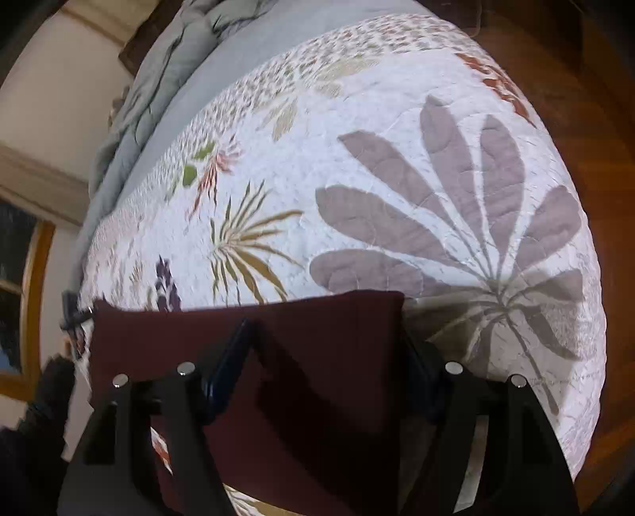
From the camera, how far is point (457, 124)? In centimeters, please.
around 11.1 cm

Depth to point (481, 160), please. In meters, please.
around 0.101 m

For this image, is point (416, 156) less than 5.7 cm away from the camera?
nope

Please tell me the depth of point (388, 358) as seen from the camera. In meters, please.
around 0.100 m

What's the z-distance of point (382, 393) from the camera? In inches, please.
around 3.7 in

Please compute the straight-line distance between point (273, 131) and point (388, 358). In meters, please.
around 0.201 m

